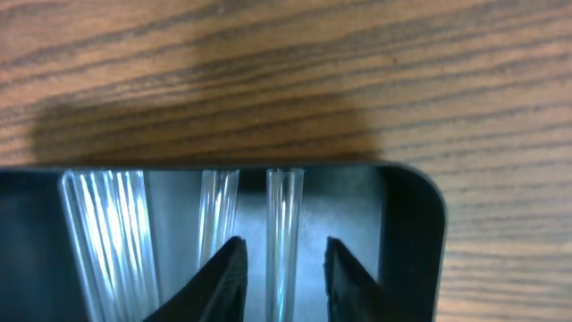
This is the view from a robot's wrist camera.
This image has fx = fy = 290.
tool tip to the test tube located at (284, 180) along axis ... 5.0 centimeters.
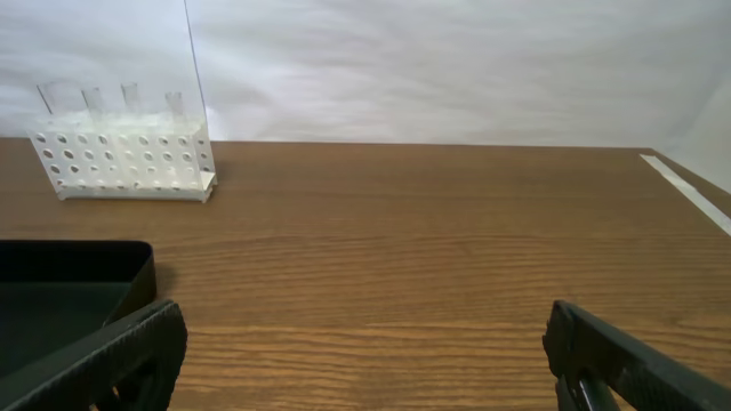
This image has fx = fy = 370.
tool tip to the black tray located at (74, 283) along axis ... 15.1 centimeters.
